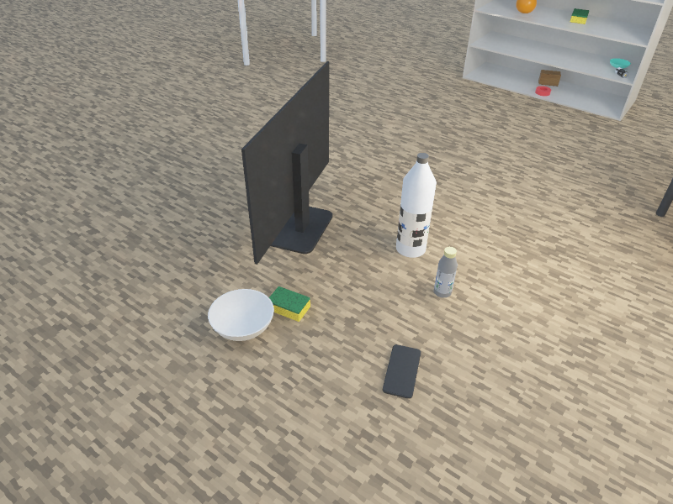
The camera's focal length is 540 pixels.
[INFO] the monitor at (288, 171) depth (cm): 148
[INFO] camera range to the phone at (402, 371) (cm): 124
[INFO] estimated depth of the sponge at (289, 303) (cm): 137
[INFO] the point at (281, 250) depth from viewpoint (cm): 158
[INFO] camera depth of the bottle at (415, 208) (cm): 145
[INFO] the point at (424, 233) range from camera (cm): 152
